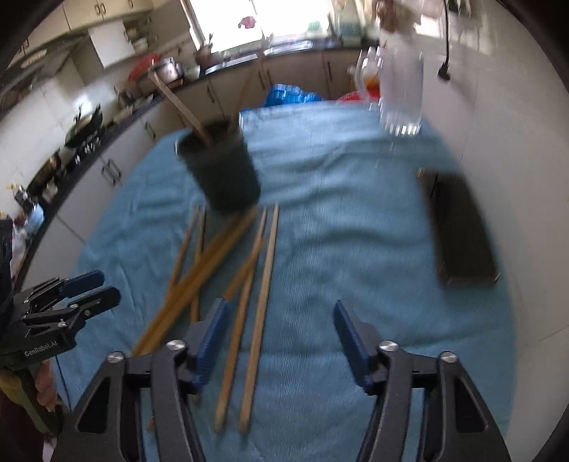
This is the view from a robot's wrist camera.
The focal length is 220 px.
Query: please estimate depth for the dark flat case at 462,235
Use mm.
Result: 171 mm
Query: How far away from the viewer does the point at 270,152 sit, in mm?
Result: 333 mm
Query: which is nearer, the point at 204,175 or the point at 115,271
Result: the point at 204,175
